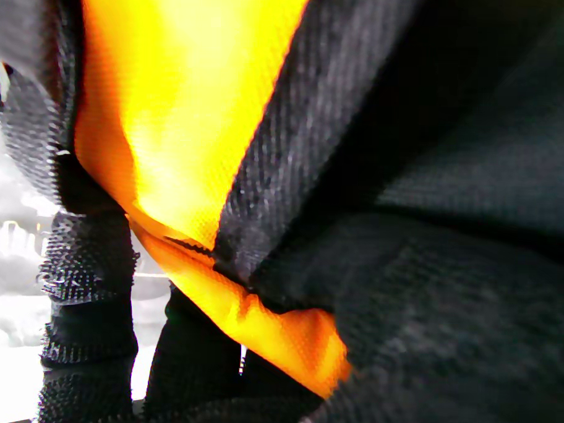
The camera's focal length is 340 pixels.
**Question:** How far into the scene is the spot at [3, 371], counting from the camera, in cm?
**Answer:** The distance between the camera and the spot at [3, 371] comes out to 56.8 cm.

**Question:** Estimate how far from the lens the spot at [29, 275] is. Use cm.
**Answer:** Seen from the camera, the spot at [29, 275] lies at a depth of 51.5 cm.

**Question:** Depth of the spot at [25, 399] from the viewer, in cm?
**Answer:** The spot at [25, 399] is at a depth of 61.2 cm.

